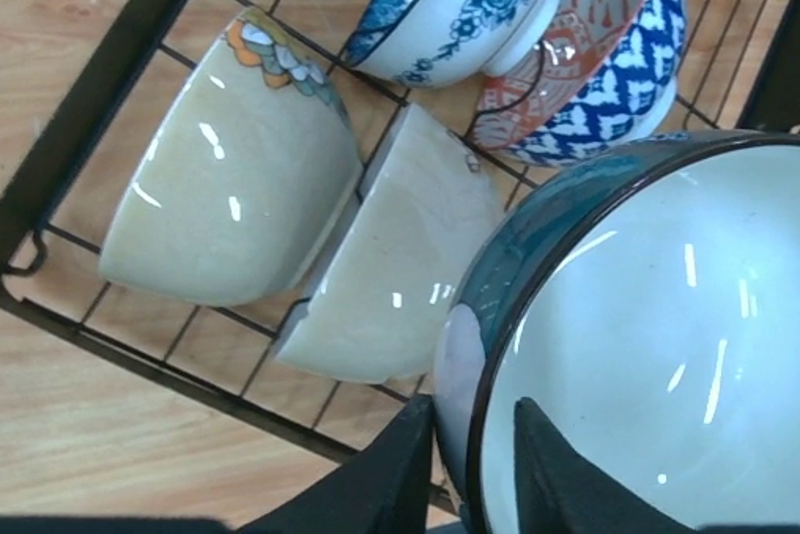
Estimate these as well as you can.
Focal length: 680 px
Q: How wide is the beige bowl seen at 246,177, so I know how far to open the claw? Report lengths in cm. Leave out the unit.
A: 6.1
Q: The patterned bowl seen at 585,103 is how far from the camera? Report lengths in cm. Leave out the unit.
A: 26.9
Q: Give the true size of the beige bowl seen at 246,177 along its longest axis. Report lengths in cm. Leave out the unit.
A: 9.6
